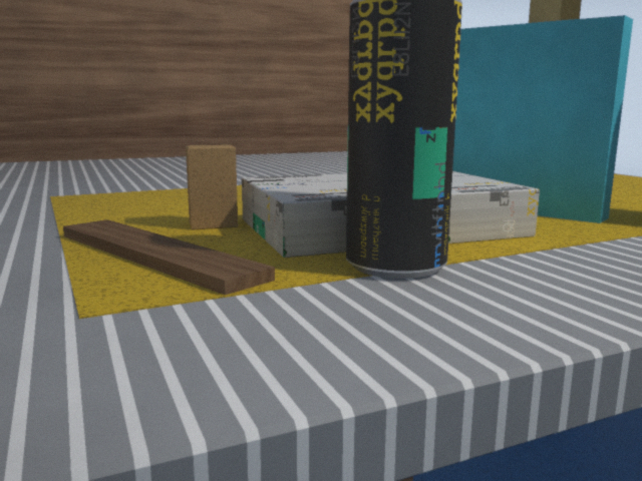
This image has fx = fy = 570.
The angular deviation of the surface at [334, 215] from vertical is 0 deg.
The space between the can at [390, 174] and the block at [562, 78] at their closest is 0.164 m.
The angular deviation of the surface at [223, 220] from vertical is 0 deg.
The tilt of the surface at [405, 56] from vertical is 0 deg.
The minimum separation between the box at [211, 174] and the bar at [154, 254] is 0.038 m.
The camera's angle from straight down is 77 deg.
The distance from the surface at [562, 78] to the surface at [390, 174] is 0.221 m.
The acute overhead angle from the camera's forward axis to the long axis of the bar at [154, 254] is 47 deg.
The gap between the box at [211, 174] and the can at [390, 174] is 0.109 m.
